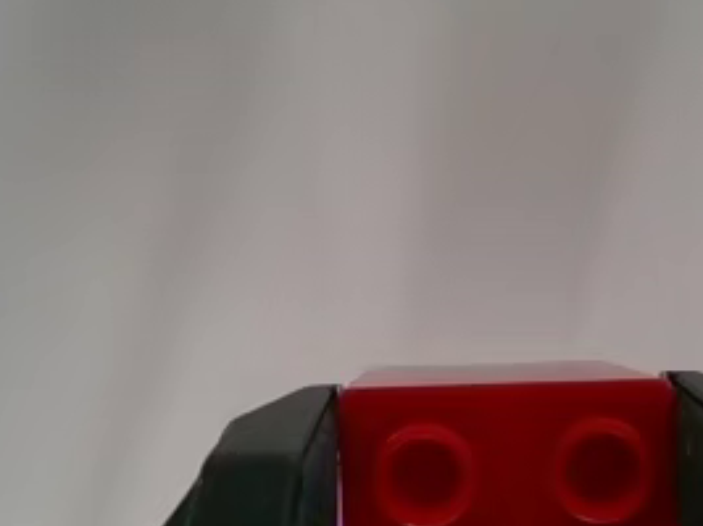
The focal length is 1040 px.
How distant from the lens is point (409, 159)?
18.9cm

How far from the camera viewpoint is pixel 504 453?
92 mm

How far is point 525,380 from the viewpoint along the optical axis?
94 mm

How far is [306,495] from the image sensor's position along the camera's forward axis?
76 mm

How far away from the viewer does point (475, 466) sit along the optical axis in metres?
0.092

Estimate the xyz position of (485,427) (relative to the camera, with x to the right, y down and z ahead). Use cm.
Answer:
(1.2, 1.5, 9.2)

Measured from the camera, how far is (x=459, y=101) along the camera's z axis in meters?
0.190

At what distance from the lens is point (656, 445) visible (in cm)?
9.1

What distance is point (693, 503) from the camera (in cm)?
8.5

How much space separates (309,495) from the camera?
7.6cm
